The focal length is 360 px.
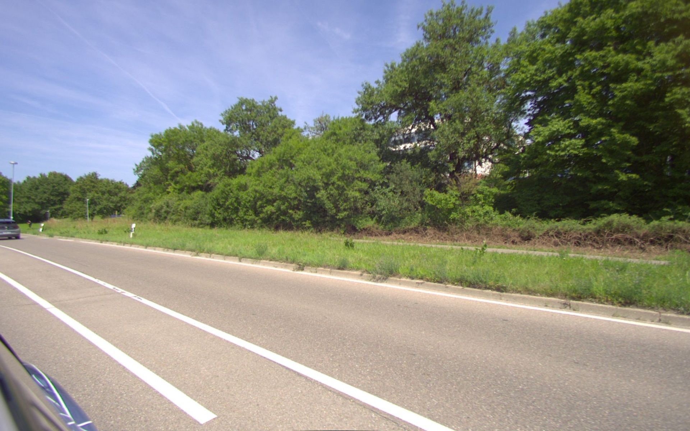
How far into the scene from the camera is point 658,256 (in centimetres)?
869

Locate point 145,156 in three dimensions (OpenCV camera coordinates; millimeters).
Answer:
(-22446, -6507, 41493)

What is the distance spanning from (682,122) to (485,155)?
860 cm

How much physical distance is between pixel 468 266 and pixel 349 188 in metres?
9.76

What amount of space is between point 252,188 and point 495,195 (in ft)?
46.0

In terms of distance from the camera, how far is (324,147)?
66.1 feet

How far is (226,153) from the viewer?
29949 mm

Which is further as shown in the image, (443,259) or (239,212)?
(239,212)

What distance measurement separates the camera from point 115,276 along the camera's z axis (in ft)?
30.1

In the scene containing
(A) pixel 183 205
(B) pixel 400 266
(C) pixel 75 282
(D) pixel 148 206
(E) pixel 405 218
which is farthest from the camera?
(D) pixel 148 206

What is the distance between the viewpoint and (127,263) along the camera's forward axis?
11801 mm

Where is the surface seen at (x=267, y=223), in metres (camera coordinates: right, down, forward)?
(-4.58, 0.58, 22.73)

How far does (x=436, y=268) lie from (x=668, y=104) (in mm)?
9455

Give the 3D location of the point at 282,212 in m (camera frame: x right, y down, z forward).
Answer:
(-3.33, -0.10, 20.86)

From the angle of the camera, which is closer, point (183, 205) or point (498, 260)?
point (498, 260)

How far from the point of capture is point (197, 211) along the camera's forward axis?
2948cm

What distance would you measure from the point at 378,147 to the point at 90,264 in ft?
48.5

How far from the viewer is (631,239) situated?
10.4 m

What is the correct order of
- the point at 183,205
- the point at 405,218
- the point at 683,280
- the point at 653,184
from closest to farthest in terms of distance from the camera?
the point at 683,280
the point at 653,184
the point at 405,218
the point at 183,205

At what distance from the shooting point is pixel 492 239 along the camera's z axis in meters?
13.1

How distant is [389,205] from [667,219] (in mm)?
10296

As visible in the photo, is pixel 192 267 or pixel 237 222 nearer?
pixel 192 267

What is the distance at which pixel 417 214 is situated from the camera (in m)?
16.3
